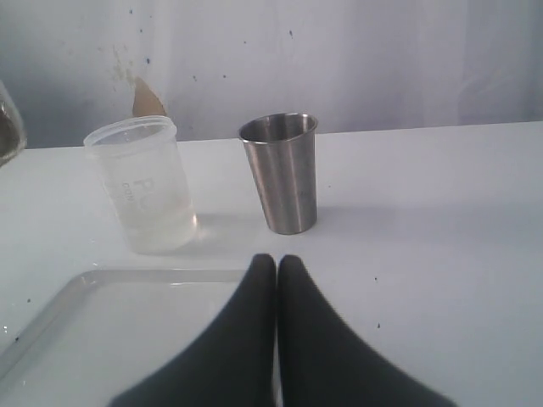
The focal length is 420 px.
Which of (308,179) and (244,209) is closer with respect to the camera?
(308,179)

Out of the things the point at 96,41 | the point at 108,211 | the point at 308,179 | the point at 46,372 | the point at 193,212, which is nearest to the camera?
the point at 46,372

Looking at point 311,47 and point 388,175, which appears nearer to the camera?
point 388,175

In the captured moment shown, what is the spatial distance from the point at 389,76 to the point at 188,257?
1.746 ft

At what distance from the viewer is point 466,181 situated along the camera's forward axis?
54.0 cm

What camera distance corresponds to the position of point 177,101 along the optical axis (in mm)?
946

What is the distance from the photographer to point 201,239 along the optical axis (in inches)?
20.45

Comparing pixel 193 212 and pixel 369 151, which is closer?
pixel 193 212

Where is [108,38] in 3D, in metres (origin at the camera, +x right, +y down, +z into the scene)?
(-0.354, -0.322, 0.921)

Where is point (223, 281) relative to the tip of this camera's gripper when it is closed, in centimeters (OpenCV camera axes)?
(-5.0, 6.6, 31.4)

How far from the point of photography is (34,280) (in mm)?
498

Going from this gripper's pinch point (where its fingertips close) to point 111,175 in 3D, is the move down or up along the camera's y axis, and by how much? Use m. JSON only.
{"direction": "up", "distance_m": 0.045}

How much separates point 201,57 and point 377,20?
36.1cm

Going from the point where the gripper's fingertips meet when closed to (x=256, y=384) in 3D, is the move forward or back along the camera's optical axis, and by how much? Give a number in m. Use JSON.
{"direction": "back", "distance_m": 0.059}

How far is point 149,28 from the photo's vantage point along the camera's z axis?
88.4cm

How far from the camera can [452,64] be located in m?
0.76

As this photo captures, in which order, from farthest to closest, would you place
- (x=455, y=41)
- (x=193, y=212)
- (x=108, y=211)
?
(x=455, y=41) > (x=108, y=211) > (x=193, y=212)

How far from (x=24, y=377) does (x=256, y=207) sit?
0.31 m

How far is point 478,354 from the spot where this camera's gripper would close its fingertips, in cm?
26.0

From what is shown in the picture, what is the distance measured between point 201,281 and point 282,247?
9.8cm

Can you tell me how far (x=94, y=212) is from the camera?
0.64m

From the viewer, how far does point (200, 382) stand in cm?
6.1

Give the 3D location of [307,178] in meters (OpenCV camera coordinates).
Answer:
(0.041, -0.008, 0.462)

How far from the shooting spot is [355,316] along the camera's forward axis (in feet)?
1.19

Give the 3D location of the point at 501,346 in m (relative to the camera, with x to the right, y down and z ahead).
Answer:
(0.172, 0.120, 0.314)

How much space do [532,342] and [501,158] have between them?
331 millimetres

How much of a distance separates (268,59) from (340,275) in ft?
1.82
